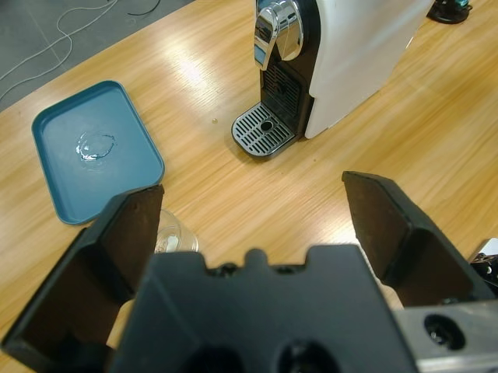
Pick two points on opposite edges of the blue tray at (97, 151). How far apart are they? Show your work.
Actual span ~ 17.1 cm
Edges: (45, 175), (143, 126)
Span in the image = sqrt((143 - 45)**2 + (175 - 126)**2) = 110 px
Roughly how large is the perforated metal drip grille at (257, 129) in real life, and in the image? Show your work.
Actual span ~ 8.0 cm
Edges: (242, 114), (277, 149)
Span in the image = sqrt((277 - 242)**2 + (149 - 114)**2) = 49 px
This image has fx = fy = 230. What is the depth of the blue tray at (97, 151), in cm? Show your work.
Distance = focal length * actual span / span in the image = 230 * 17.1 / 110 = 35.8 cm
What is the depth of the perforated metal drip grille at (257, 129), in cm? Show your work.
Distance = focal length * actual span / span in the image = 230 * 8.0 / 49 = 37.6 cm
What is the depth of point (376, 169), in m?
0.355
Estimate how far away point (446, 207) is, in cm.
33.1
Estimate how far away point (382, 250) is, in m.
0.087
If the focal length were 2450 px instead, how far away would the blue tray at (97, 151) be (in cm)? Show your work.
Distance = focal length * actual span / span in the image = 2450 * 17.1 / 110 = 380.9 cm
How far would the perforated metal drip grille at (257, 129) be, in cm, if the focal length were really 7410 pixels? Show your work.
Distance = focal length * actual span / span in the image = 7410 * 8.0 / 49 = 1209.8 cm
